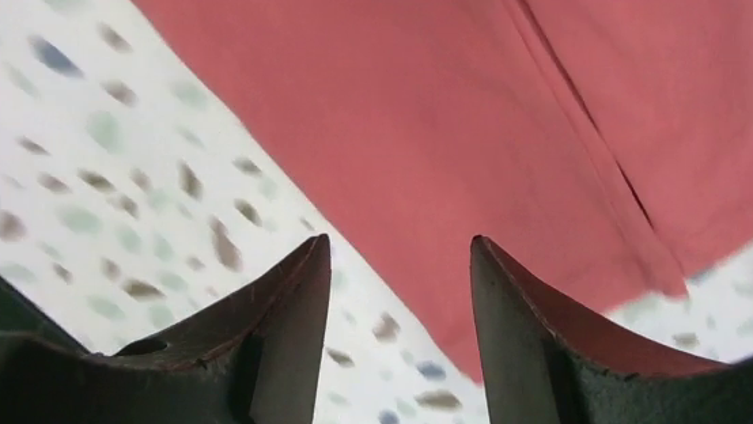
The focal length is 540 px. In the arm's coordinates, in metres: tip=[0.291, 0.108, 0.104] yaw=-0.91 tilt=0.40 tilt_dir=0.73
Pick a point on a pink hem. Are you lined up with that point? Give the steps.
Pink hem: at (553, 71)
Spot straight below the gripper: (407, 122)
Offset right in the image ≈ 0.061 m
Offset up in the image ≈ 0.023 m
Image right, in the arm's axes = (cos(yaw), sin(yaw)) = (cos(-0.91), sin(-0.91)) = (0.614, -0.790)
Image up, in the arm's axes = (-sin(yaw), cos(yaw)) = (0.790, 0.614)
Move = offset right * image right + offset up * image up = 0.061 * (0.614, -0.790) + 0.023 * (0.790, 0.614) = (0.056, -0.034) m
Goal = tip + move = (0.291, 0.108) + (0.056, -0.034) = (0.347, 0.074) m
Distance to move = sqrt(0.056^2 + (-0.034)^2) = 0.066 m
Lined up (within 0.02 m)? 0.066 >= 0.02, so no
